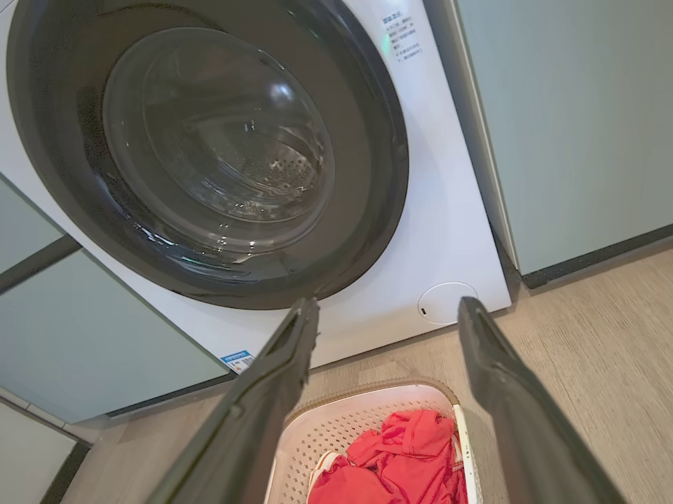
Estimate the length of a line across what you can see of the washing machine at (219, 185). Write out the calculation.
Physical span ≈ 67.4 cm
Opposite edges: (15, 185), (477, 185)
Span in pixels = 477 - 15 = 462 px
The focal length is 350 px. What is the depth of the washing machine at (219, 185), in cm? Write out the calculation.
Distance from the camera = focal length · physical span / span in pixels = 350 · 67.4 / 462 = 51.1 cm
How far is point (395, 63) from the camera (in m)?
0.413
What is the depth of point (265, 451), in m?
0.074
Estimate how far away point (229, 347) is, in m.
0.709
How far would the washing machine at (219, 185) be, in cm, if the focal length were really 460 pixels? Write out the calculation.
Distance from the camera = focal length · physical span / span in pixels = 460 · 67.4 / 462 = 67.1 cm
